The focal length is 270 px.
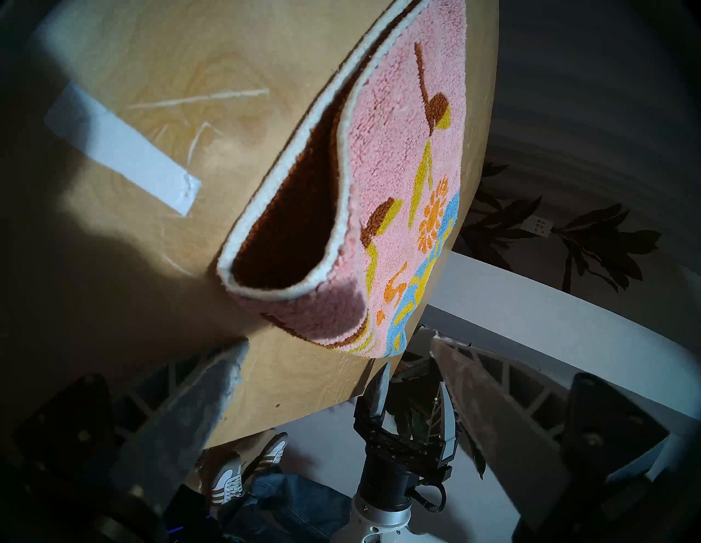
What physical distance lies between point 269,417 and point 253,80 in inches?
7.25

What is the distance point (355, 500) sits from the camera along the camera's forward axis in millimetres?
315

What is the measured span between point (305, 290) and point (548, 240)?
1373 mm

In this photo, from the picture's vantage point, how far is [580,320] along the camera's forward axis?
0.705 meters

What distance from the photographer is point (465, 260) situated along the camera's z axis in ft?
2.874

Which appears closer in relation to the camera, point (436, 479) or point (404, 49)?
point (404, 49)

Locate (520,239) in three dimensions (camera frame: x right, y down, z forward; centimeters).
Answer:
(80.2, -13.8, 115.4)

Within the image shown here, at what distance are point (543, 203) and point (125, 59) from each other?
1.406 meters

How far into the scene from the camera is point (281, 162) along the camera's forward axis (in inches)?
3.82

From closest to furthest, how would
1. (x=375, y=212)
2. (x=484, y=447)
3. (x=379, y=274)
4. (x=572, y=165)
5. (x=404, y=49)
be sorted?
(x=484, y=447) < (x=404, y=49) < (x=375, y=212) < (x=379, y=274) < (x=572, y=165)

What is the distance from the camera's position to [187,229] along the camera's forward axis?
0.255ft

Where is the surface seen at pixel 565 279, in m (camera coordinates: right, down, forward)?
(0.999, 0.042, 1.090)

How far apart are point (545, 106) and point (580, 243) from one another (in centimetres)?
60.0

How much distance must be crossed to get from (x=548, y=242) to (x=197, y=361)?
1.401m

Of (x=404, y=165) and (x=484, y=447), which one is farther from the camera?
(x=404, y=165)

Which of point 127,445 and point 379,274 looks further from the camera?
point 379,274

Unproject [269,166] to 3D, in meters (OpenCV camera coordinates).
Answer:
(-0.028, -0.038, 0.096)

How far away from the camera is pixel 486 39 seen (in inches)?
11.28

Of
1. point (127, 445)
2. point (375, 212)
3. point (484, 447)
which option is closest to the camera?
point (127, 445)

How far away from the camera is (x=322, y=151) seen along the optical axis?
110 millimetres

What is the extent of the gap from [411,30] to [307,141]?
8.6cm

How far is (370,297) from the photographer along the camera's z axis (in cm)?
21.5

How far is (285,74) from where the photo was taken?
84 millimetres
